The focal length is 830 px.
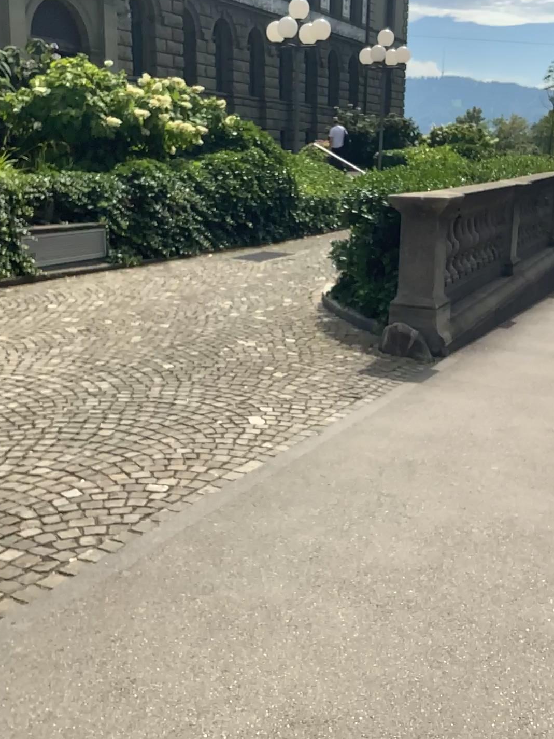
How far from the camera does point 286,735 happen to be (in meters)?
2.18

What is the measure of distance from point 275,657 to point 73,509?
4.59ft

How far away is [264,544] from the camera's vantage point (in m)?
3.30

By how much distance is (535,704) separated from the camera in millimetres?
2358

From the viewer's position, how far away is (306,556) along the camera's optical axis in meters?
3.21

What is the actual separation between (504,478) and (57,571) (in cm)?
223

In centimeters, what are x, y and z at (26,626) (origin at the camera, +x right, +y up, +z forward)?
(-79, -81, 264)

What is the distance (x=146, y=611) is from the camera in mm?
2767

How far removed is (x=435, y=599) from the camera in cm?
292

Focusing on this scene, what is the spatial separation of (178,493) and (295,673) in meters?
1.47

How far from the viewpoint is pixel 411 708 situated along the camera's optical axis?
2.31 meters

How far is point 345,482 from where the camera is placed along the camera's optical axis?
4002 mm

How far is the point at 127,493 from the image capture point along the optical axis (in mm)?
3767

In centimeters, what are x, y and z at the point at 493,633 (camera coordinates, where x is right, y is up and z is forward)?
(70, -86, 271)

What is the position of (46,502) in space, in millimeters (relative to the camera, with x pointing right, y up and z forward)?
(-1009, -579, 3655)
